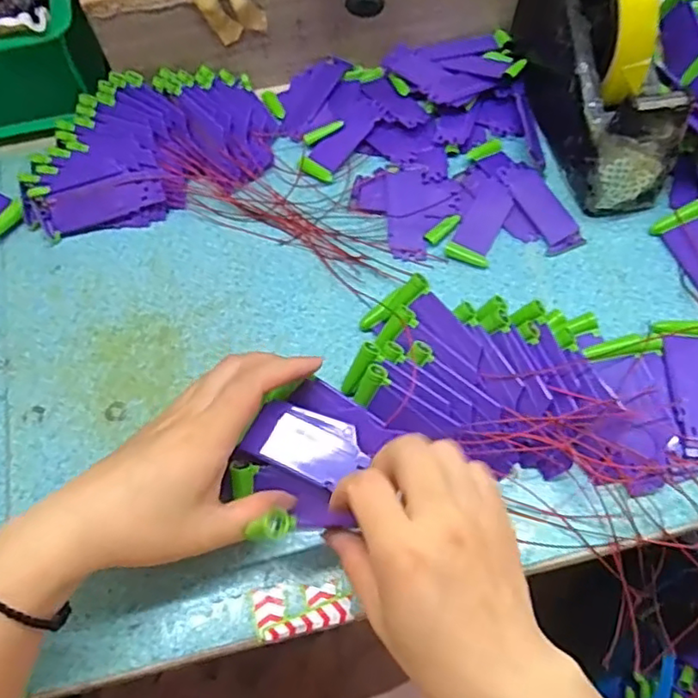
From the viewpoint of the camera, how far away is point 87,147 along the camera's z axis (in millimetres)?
458

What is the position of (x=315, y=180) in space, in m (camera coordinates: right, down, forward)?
(-0.024, -0.125, 0.461)

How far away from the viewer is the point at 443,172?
453 millimetres

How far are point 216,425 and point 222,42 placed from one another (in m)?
0.324

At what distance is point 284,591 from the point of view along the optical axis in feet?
1.068

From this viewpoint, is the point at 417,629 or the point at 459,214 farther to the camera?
the point at 459,214

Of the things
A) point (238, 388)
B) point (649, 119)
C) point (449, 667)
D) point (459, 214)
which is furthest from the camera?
point (459, 214)

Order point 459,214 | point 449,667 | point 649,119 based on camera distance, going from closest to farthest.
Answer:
point 449,667 → point 649,119 → point 459,214

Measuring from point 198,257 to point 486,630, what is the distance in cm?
31.4

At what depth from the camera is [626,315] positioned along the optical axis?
39.3 centimetres

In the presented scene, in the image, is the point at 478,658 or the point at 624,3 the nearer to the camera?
the point at 478,658

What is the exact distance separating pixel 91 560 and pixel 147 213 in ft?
0.870

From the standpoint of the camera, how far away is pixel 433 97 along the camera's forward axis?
465 millimetres

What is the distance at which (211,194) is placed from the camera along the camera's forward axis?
461mm

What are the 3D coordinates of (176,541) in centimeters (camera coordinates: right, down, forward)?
(-8.0, 9.0, 28.0)

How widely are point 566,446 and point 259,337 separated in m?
0.204

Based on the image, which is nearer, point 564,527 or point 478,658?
point 478,658

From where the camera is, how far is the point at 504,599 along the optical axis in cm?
24.8

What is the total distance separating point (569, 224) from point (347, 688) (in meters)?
0.430

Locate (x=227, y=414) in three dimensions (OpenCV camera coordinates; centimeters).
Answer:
(-6.0, 3.3, 30.1)

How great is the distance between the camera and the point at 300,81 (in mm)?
503

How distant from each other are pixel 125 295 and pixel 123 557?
20.5 cm

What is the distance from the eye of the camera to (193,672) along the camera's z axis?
1.633ft
